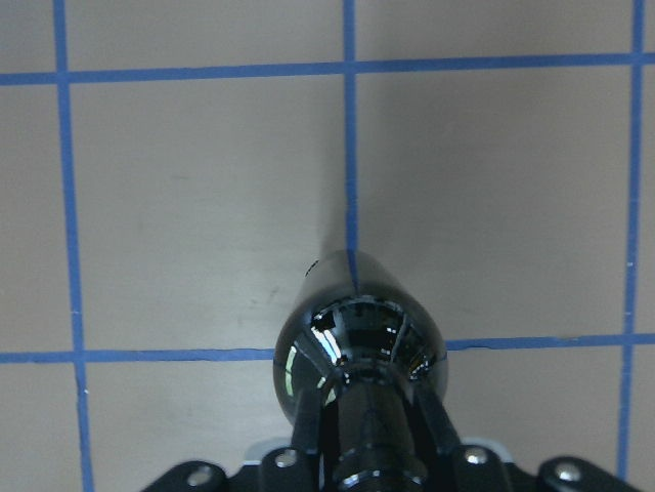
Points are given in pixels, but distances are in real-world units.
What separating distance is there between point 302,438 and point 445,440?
3.8 cm

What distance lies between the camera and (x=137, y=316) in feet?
1.357

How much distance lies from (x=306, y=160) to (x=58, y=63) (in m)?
0.223

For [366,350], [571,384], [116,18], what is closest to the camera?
[366,350]

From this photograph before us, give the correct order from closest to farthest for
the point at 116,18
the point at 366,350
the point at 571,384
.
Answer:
the point at 366,350 < the point at 116,18 < the point at 571,384

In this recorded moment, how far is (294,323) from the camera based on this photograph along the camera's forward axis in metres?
0.207

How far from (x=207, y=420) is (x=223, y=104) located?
0.908 feet

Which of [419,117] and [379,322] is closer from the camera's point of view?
[379,322]

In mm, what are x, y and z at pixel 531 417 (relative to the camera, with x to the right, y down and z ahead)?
(179, 154, 423)

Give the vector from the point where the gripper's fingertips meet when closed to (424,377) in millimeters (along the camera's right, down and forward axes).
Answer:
(26, -5, 32)

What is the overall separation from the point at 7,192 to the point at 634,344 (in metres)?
0.562

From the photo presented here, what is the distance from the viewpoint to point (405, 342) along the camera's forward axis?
0.192 metres

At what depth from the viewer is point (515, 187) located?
1.331ft

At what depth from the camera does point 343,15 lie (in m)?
0.393

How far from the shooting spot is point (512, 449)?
1.397ft

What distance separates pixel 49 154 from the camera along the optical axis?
0.402 meters

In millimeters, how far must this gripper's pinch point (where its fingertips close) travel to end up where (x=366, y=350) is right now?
30

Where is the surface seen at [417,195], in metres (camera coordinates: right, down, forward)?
(0.073, -0.043, 0.406)

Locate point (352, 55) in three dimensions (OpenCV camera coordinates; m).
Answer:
(0.017, -0.158, 0.396)

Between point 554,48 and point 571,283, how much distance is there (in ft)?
0.656

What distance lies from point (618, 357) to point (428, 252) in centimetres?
19.5

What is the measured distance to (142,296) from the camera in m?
0.412

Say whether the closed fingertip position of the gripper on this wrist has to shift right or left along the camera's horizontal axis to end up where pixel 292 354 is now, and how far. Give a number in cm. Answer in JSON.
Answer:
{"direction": "left", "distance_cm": 2.8}

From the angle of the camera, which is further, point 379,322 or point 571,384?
point 571,384

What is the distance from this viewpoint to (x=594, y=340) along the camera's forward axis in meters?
0.418

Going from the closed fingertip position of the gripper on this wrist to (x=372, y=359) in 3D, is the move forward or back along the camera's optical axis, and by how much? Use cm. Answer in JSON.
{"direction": "forward", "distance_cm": 1.9}
